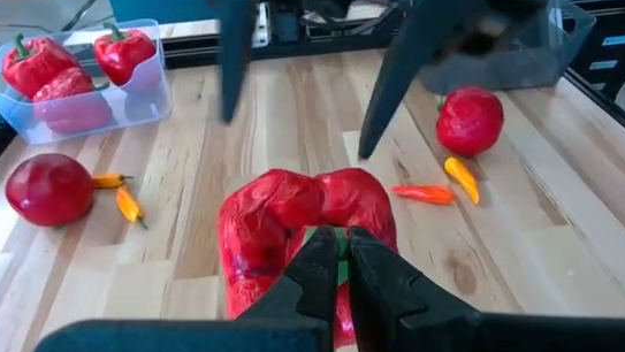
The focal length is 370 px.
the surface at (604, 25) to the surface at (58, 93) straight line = 0.805 m
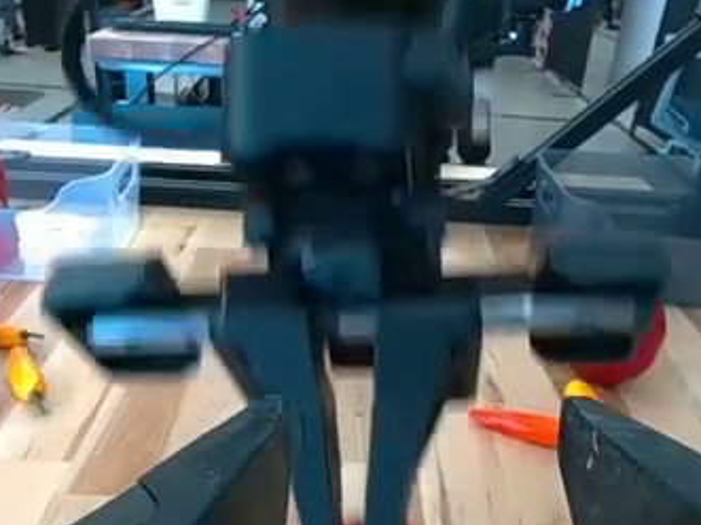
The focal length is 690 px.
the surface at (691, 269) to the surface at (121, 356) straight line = 0.443 m
